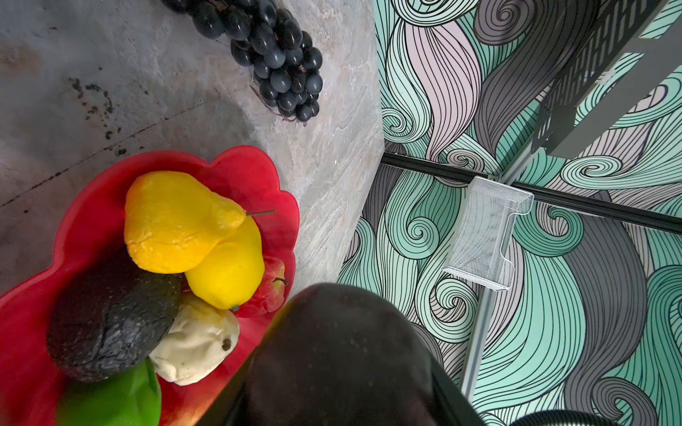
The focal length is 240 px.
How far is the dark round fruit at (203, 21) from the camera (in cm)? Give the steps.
Actual size: about 1.7 cm
Edges: (195, 26), (218, 15)
Size in pixels = sqrt((218 - 195)^2 + (26 - 15)^2) = 25 px
Distance from the camera = focal length * actual size / size in pixels = 240 * 1.7 / 25 = 16.3 cm
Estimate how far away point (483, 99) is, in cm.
55.4
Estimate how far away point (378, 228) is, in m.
0.81
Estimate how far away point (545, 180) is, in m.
0.69
